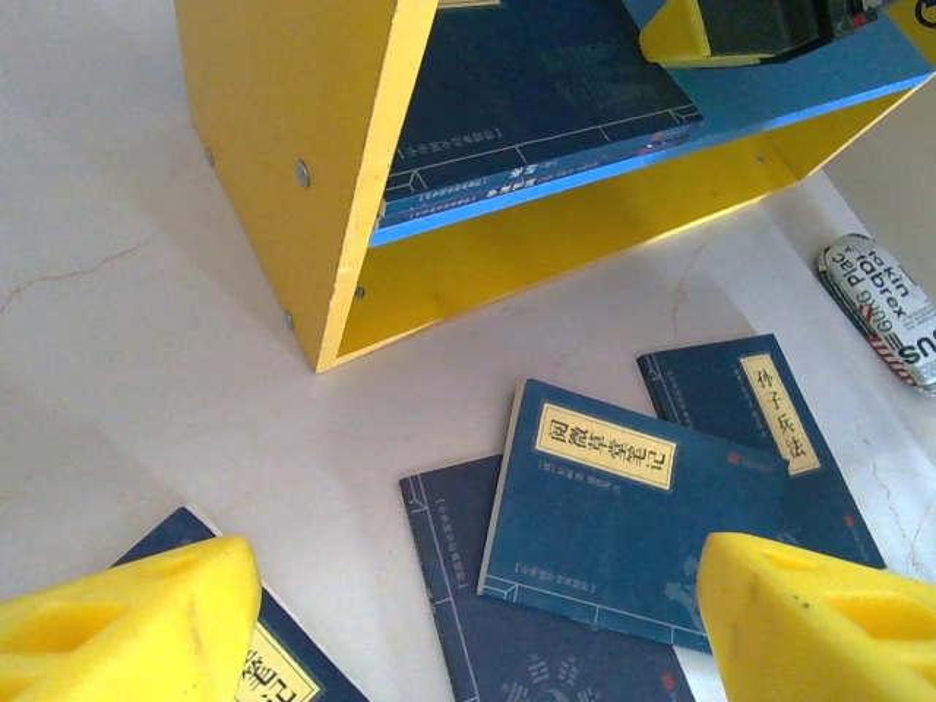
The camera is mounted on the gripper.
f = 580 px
(1) Does the book cover at <733, 391> lie left or right of the jaws?
Solution: right
(2) The labelled book at <537, 91>, left or right of the fingertips, and how much? Roughly is fine.
Solution: right by 27 millimeters
(3) need the TCP aimed at the labelled book at <537, 91>, camera frame up or down?
Solution: up
